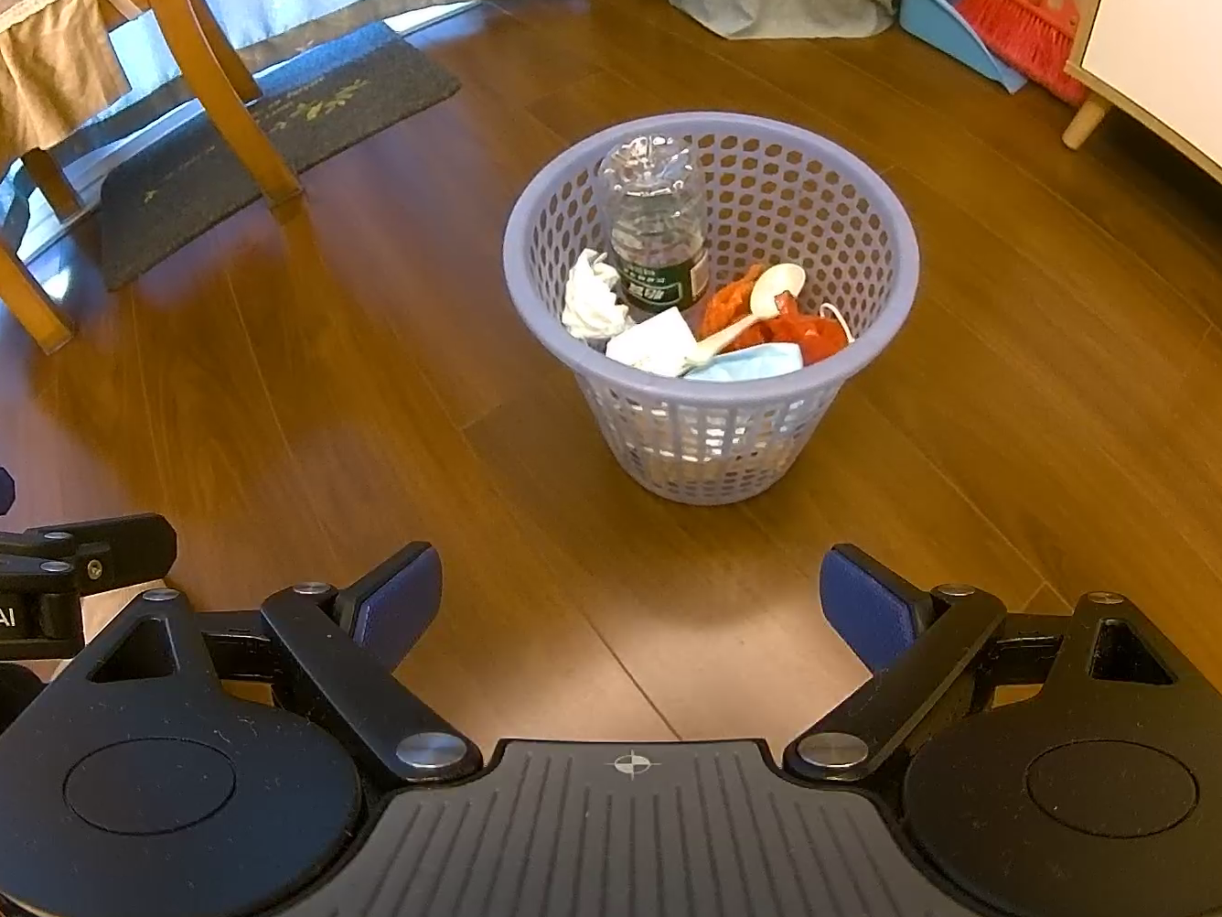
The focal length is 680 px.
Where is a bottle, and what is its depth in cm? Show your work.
Position in the image: (650, 183)
Endpoints: (607, 227), (706, 218)
Apparent span = √((706 − 607)² + (227 − 218)²) = 99 px
Actual span ≈ 6.1 cm
Depth = focal length × actual span ÷ apparent span = 680 × 6.1 ÷ 99 = 41.9 cm
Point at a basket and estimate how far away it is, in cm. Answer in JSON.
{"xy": [787, 195], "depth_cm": 45.9}
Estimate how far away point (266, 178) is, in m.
0.718
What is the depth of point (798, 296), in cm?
49.3
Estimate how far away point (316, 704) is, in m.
0.067
